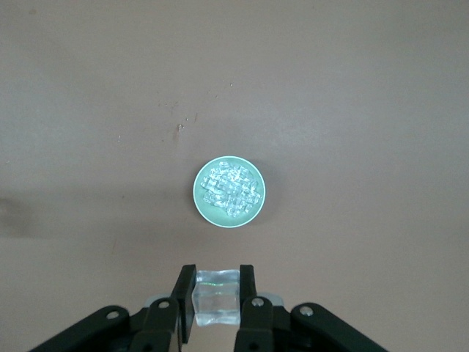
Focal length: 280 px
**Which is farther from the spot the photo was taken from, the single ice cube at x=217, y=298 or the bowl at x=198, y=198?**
the bowl

